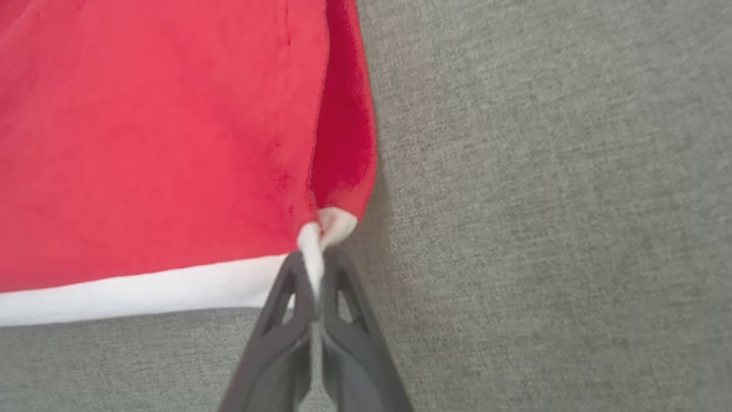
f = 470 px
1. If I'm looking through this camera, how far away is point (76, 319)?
Around 15.9 cm
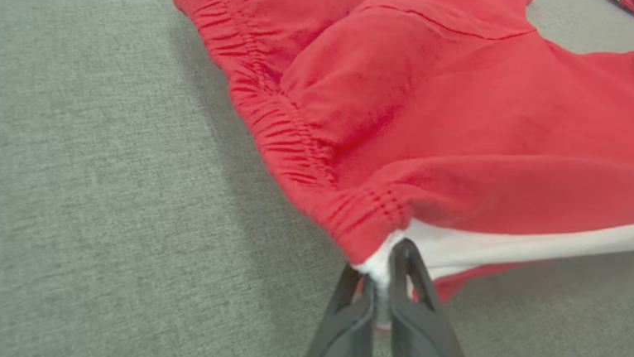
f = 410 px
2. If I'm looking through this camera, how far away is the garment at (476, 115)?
Around 21.1 cm
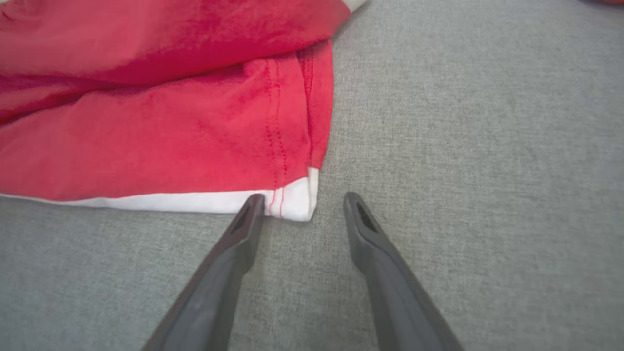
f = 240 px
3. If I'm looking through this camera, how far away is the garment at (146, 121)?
Around 13.0 cm
